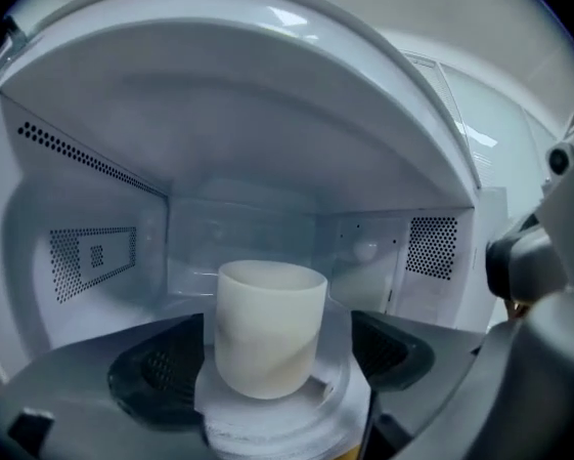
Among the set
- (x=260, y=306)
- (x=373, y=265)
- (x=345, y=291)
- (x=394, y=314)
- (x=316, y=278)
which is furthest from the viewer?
(x=345, y=291)

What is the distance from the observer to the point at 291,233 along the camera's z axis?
1.001ft

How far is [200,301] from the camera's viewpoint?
0.776 ft

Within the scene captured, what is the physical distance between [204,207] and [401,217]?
0.292m

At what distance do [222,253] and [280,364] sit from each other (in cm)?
22.0

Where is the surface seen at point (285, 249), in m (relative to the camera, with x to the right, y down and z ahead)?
(-0.002, 0.039, 0.306)

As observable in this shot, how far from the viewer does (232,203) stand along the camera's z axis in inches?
10.41

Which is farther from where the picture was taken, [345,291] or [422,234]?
[345,291]

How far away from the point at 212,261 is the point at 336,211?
23.4 centimetres

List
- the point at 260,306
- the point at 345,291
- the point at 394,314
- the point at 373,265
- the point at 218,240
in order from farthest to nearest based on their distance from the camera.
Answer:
the point at 218,240 > the point at 345,291 > the point at 373,265 > the point at 394,314 > the point at 260,306

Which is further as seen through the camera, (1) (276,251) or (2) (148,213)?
(1) (276,251)

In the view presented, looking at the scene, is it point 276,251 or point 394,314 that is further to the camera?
point 276,251

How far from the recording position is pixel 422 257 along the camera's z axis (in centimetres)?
12.9

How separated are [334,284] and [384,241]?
0.117m

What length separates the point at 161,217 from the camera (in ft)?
0.686

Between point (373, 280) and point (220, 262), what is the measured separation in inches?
9.91

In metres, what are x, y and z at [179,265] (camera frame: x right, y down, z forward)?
(-0.193, 0.063, 0.239)

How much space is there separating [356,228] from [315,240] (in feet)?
0.355

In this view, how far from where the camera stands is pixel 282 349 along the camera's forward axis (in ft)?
0.287

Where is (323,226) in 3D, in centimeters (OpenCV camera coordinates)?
(7.1, -0.6, 29.3)

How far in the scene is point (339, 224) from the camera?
0.255 metres

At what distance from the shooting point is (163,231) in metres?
0.216

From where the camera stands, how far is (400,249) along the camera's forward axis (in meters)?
0.153
